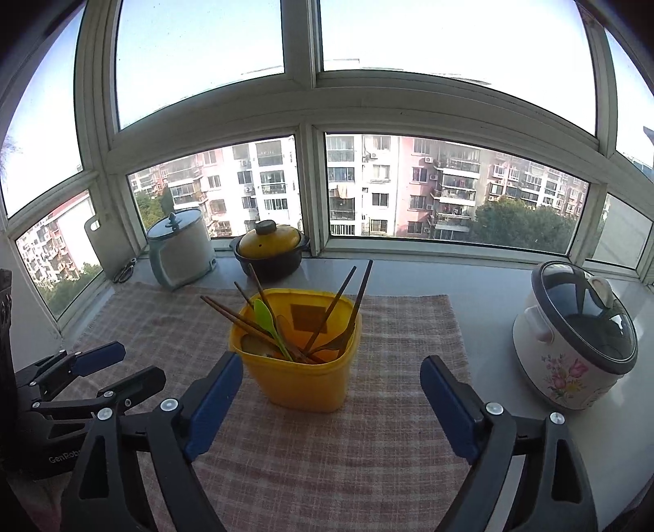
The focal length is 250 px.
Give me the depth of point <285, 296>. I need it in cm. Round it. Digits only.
33
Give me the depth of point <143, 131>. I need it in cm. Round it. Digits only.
46
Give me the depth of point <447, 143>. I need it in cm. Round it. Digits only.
48
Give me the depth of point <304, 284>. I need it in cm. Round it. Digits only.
57
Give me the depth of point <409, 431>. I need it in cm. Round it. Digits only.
29
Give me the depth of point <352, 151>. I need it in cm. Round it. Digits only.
53
